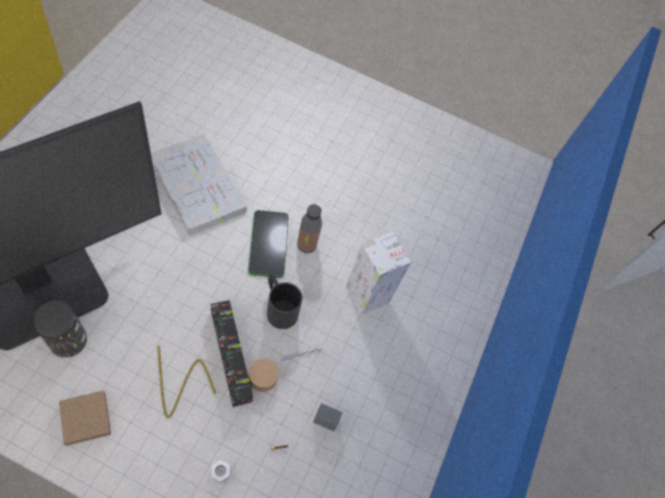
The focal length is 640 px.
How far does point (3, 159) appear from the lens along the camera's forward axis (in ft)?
2.965

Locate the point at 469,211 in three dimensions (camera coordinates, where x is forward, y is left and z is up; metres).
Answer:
(1.481, -0.319, 0.088)

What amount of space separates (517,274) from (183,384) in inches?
28.28

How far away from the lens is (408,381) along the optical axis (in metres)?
1.262

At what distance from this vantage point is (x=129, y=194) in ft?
3.744

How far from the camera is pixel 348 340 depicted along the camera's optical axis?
1286 mm

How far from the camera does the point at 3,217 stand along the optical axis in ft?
3.285

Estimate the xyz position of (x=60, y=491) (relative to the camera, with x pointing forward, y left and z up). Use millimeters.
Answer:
(1871, 800, -715)

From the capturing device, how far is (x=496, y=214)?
58.58 inches

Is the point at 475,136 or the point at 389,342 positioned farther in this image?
the point at 475,136

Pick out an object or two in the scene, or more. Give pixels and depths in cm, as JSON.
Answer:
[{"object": "block", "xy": [327, 417], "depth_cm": 116.2}, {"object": "box", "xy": [197, 185], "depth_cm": 137.8}]

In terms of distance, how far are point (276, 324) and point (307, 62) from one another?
0.734 m

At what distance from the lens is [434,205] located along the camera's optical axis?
147.5 centimetres

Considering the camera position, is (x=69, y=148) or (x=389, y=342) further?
(x=389, y=342)

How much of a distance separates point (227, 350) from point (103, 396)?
0.765 ft

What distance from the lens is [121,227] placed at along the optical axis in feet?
3.973

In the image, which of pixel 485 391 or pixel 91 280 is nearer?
pixel 485 391

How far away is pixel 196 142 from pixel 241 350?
0.508 metres
